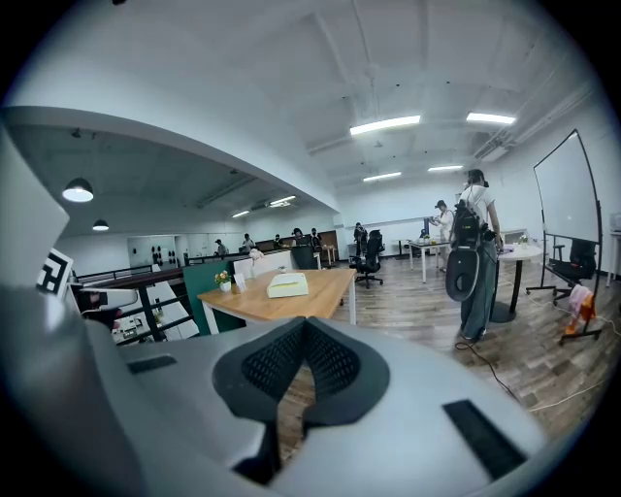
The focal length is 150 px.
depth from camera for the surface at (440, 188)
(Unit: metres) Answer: 4.26 meters
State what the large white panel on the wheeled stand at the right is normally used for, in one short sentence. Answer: It is normally used for writing and drawing on with markers.
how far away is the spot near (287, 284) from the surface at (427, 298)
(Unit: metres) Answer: 2.24 meters
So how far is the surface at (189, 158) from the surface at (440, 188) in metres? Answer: 8.11 meters
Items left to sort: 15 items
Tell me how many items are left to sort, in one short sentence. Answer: There are 15 items left to sort.
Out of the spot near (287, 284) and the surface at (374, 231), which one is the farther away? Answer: The surface at (374, 231)
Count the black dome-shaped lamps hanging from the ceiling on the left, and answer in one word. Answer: Two
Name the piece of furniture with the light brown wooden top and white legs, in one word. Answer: Table
